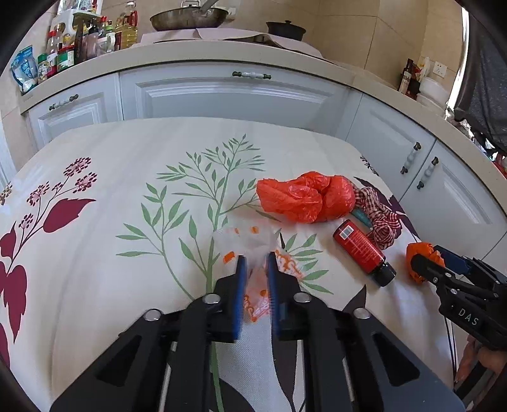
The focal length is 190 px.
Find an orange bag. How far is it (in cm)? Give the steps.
Pixel: (312, 198)
Endpoints: (302, 174), (310, 222)
Size in the image = sqrt((310 - 302)**2 + (222 - 174)**2) = 49 px
True size ~ 4.4 cm
Distance from the camera = focal length * true size / size in the image = 190 * 4.4 / 49 = 17.1 cm
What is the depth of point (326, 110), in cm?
65.0
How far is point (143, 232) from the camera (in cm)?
14.9
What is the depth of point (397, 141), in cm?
48.2
